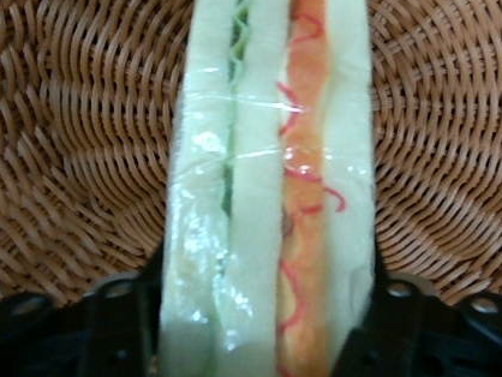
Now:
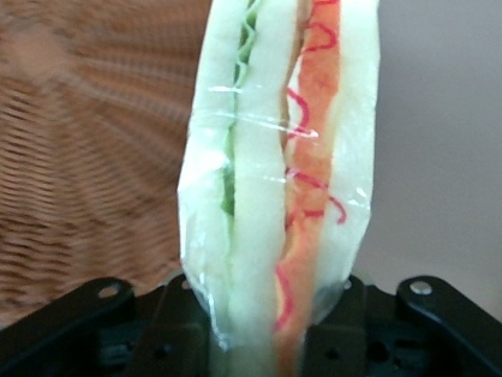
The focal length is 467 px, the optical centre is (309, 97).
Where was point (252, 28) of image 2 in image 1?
moved
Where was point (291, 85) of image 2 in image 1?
moved
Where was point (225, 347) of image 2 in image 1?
moved
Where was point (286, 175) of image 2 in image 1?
moved
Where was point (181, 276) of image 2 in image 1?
on the gripper
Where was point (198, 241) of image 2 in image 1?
moved
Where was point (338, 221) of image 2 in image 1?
moved
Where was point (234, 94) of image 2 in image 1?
moved
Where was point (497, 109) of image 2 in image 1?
out of view
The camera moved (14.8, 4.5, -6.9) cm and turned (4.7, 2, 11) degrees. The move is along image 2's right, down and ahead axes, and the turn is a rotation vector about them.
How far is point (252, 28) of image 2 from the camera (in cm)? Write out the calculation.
Match in image 1: it moved, so can't triangulate
Estimated depth ≈ 11.7 cm
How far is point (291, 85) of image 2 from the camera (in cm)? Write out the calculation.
Match in image 1: it moved, so can't triangulate
Estimated depth ≈ 11.0 cm
